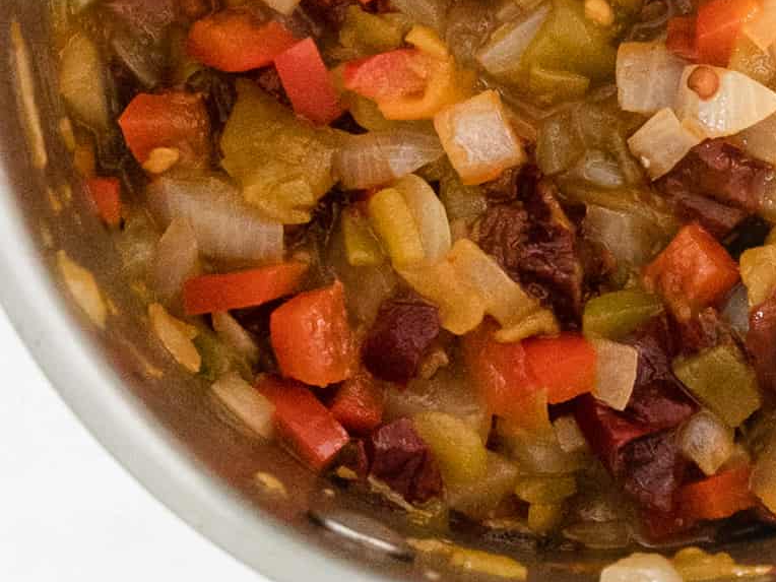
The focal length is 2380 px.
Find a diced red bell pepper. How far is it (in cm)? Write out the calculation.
Position in the image: (242, 287)
Edge pixels: (183, 301), (304, 274)
Span in the image = √((304 − 183)² + (301 − 274)²) = 124 px
Physical span ≈ 1.7 cm
Depth = focal length × physical span ÷ span in the image = 2380 × 1.7 ÷ 124 = 32.6 cm
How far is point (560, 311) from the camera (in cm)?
33.8
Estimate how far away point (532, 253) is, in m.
0.34
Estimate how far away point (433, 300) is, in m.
0.34
